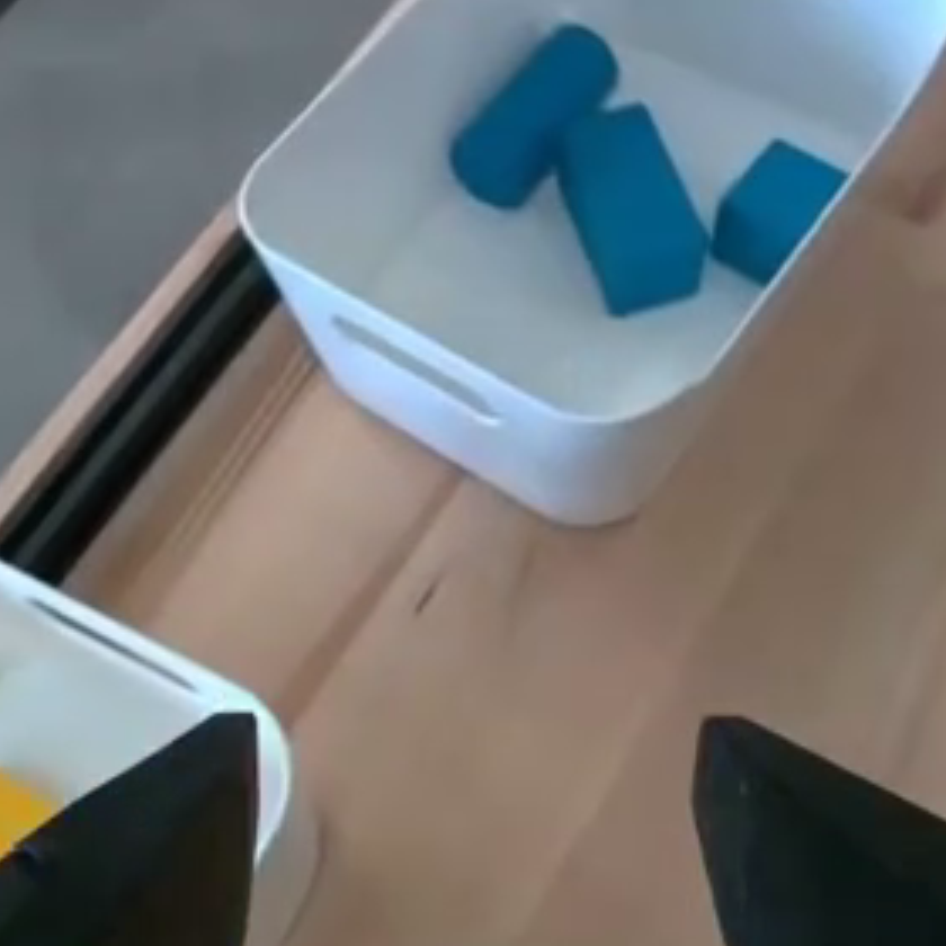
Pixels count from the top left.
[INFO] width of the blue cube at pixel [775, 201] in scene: 2.7 cm.
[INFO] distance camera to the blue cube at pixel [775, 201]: 34.5 cm.
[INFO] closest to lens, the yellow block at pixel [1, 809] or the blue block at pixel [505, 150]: The yellow block.
